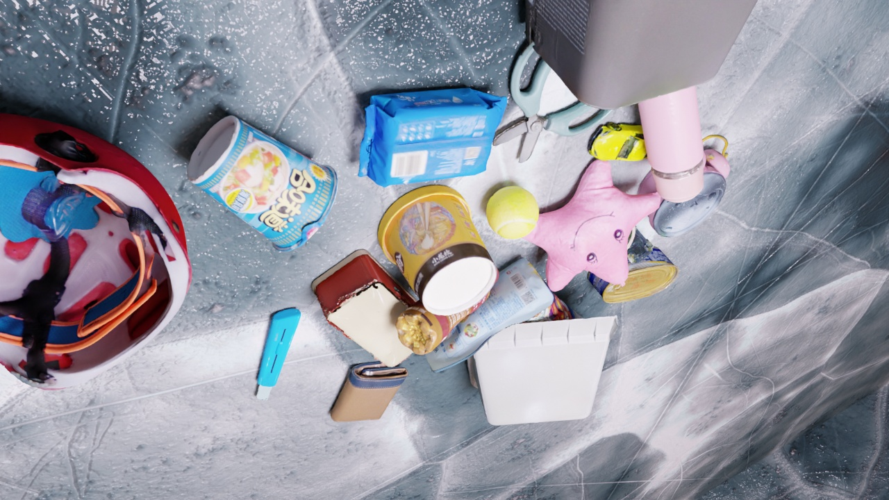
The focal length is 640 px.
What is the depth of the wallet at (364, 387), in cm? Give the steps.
Edges: (331, 419), (406, 370)
Real size ≈ 13.5 cm
Size in pixels = √((406 − 331)² + (419 − 370)²) = 90 px
Depth = focal length × real size / size in pixels = 640 × 13.5 / 90 = 96.0 cm
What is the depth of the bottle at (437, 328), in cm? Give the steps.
Edges: (395, 325), (497, 277)
Real size ≈ 14.3 cm
Size in pixels = √((497 − 395)² + (325 − 277)²) = 113 px
Depth = focal length × real size / size in pixels = 640 × 14.3 / 113 = 81.0 cm
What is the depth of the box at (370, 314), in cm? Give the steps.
Edges: (328, 269), (412, 353)
Real size ≈ 15.1 cm
Size in pixels = √((412 − 328)² + (353 − 269)²) = 119 px
Depth = focal length × real size / size in pixels = 640 × 15.1 / 119 = 81.2 cm
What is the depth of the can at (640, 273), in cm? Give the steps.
Edges: (600, 294), (673, 263)
Real size ≈ 12.7 cm
Size in pixels = √((673 − 600)² + (294 − 263)²) = 79 px
Depth = focal length × real size / size in pixels = 640 × 12.7 / 79 = 102.9 cm
